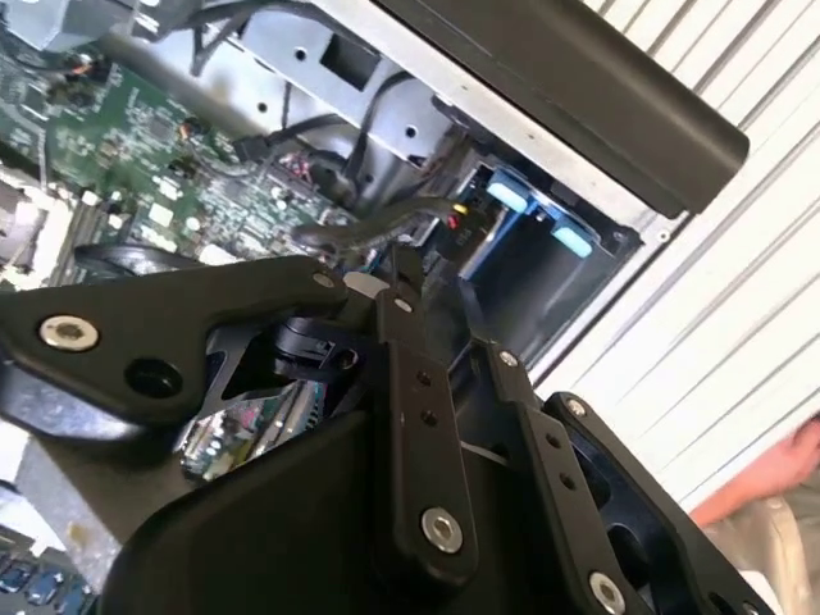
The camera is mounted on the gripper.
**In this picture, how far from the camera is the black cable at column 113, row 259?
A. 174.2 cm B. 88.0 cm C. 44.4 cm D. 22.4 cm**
D

